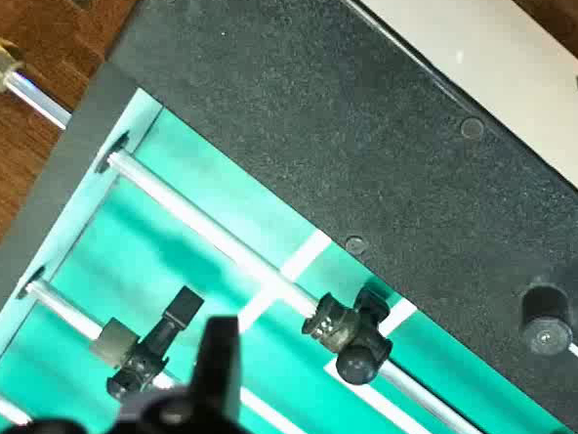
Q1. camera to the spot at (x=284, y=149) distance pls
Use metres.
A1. 0.421 m

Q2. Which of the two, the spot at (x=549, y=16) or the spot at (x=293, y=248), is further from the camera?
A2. The spot at (x=549, y=16)

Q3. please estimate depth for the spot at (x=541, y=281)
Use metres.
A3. 0.424 m

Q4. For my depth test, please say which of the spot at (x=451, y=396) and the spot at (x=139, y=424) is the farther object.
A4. The spot at (x=451, y=396)

